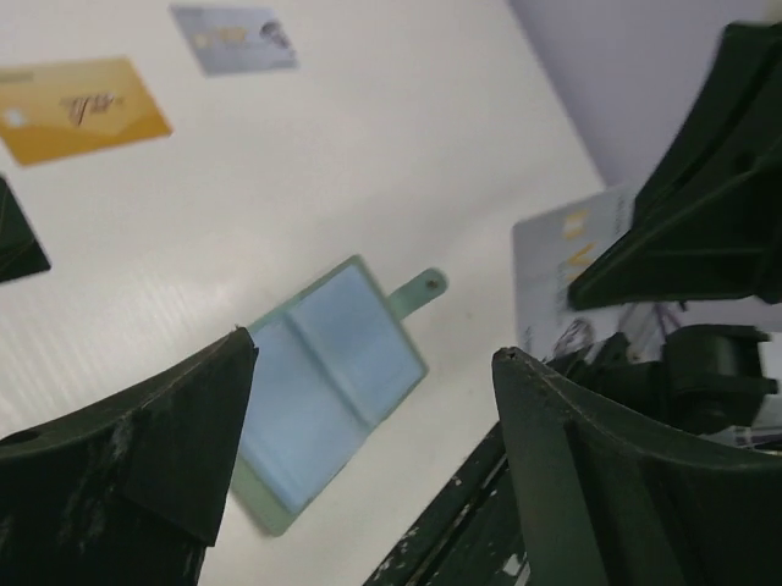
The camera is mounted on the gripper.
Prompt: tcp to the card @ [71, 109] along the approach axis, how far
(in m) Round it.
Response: 0.17

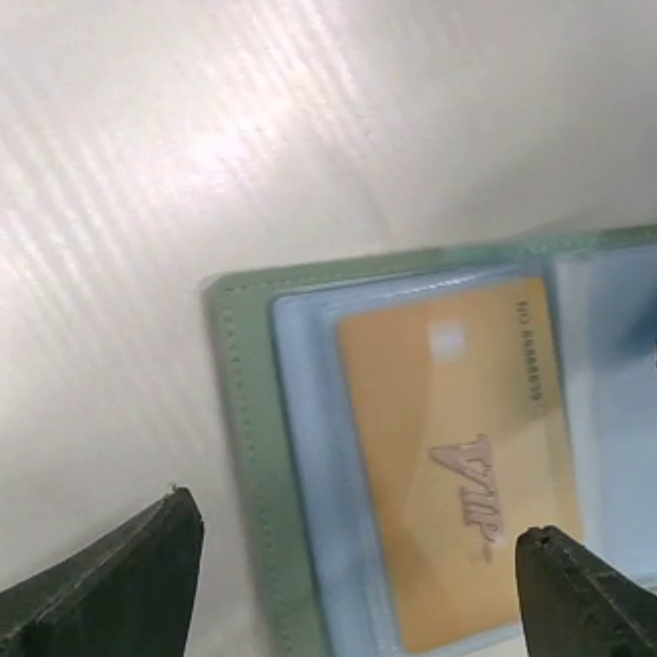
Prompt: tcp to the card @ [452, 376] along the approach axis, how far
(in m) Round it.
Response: 0.05

